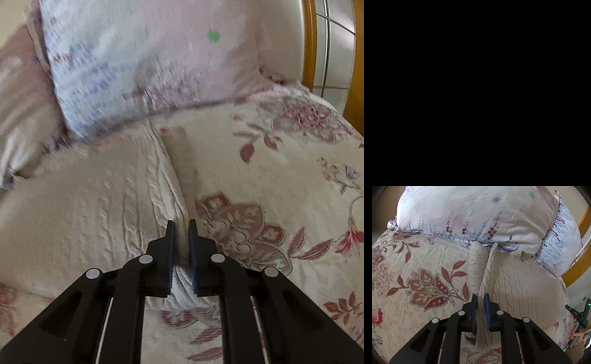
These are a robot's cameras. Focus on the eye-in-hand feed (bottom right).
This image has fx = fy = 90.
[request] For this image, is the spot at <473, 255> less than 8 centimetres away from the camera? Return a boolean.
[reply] False
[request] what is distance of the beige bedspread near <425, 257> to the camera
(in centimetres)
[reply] Maybe 15.1 centimetres.
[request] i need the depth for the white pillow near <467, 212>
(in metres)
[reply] About 0.142 metres from the camera.
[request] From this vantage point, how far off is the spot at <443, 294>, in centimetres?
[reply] Close to 12.7 centimetres.
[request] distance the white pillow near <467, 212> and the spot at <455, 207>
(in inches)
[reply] About 1.1 inches, straight-line.
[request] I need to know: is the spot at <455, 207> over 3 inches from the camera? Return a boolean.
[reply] True
